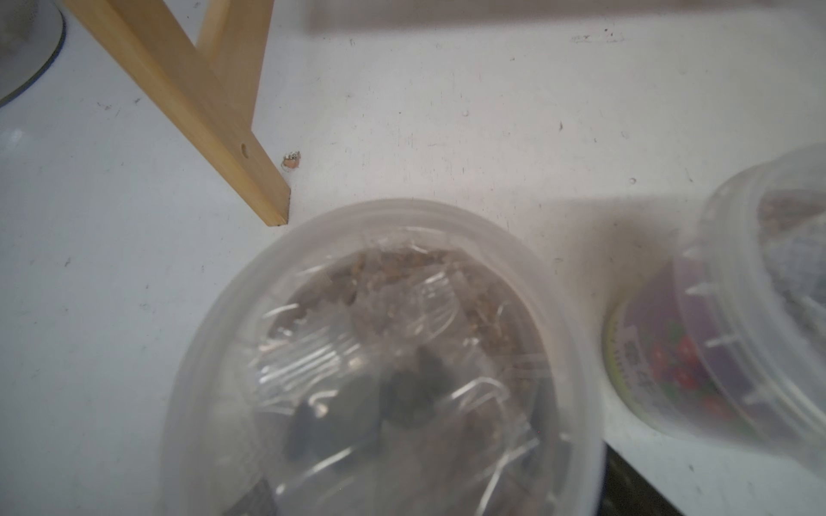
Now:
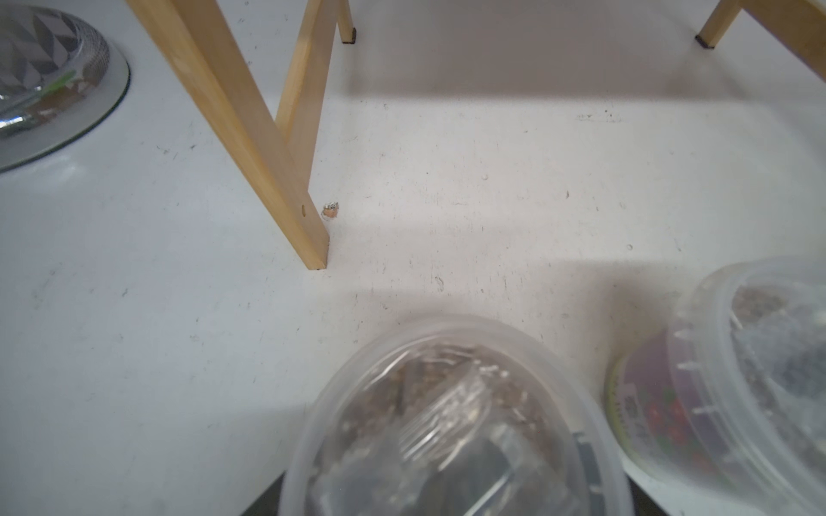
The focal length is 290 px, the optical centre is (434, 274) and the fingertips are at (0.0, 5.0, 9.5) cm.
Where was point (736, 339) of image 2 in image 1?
[764, 253]
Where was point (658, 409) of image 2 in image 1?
[663, 350]
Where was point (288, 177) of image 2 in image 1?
[216, 106]
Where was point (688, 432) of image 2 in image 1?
[700, 371]
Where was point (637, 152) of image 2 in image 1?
[642, 74]
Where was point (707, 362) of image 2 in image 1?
[726, 282]
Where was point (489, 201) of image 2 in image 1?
[471, 139]
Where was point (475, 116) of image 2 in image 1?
[454, 46]
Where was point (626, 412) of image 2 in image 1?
[626, 359]
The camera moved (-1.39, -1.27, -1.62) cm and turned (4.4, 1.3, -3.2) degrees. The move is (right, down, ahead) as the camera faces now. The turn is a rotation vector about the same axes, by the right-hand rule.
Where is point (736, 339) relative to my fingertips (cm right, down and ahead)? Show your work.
Match in image 1: (764, 253)
Lens distortion: small, but non-square pixels can throw off triangulation
Estimated depth: about 8.3 cm
Right of the camera: about 8.6 cm
Down from the camera: about 1.7 cm
Offset = (right, down, depth) - fingertips = (8.6, 1.7, 8.3) - (0.0, 5.0, 9.5) = (8.6, -3.3, -1.2) cm
Is that point where the fingertips would close? no
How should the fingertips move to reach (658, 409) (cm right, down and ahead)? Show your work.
Match in image 1: (663, 350)
Lens distortion: small, but non-square pixels can throw off triangulation
Estimated depth: about 9.7 cm
Right of the camera: about 7.5 cm
Down from the camera: about 4.2 cm
Offset = (right, down, depth) - fingertips = (7.5, 4.2, 9.7) - (0.0, 5.0, 9.5) = (7.5, -0.8, 0.2) cm
Is that point where the fingertips would close? no
